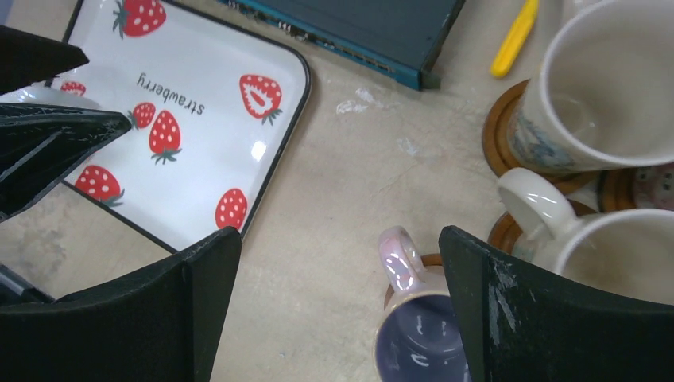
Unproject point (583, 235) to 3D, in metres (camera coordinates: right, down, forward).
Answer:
(0.128, 0.021, 0.182)

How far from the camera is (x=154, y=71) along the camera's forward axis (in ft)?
1.404

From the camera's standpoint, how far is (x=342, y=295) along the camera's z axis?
362mm

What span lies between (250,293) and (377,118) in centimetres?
23.8

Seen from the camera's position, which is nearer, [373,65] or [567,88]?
[567,88]

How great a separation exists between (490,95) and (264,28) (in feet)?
0.849

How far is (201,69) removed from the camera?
0.411 m

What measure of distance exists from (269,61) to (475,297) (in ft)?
1.166

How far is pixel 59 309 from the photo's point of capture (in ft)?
0.199

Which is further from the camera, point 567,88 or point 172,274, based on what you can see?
point 567,88

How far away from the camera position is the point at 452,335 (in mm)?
319

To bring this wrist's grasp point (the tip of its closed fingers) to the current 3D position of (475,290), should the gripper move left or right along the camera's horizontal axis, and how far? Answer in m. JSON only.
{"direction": "right", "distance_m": 0.044}

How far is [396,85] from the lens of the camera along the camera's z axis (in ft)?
1.170

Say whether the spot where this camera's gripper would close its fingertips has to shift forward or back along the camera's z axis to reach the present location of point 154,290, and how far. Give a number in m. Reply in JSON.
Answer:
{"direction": "back", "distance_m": 0.067}

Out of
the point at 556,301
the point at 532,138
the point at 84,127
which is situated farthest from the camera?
the point at 532,138

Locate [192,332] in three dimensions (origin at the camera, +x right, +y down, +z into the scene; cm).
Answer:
(-4.5, 4.0, 10.3)

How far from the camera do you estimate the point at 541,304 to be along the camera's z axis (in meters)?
0.074

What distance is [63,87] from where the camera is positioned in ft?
1.511

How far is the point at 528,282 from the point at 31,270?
616mm

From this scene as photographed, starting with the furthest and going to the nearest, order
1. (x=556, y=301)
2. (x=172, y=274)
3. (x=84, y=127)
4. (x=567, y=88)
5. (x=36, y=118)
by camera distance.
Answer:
(x=567, y=88) → (x=84, y=127) → (x=36, y=118) → (x=172, y=274) → (x=556, y=301)

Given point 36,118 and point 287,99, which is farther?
point 287,99

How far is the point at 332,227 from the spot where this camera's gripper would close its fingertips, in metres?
0.218

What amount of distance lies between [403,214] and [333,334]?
146mm

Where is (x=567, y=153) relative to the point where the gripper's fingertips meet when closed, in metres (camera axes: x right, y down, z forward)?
(0.136, -0.041, 0.055)

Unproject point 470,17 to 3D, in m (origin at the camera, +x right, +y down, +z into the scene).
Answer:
(0.126, -0.179, 0.341)

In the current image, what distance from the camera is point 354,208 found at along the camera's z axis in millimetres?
362

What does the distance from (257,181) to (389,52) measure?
193 millimetres
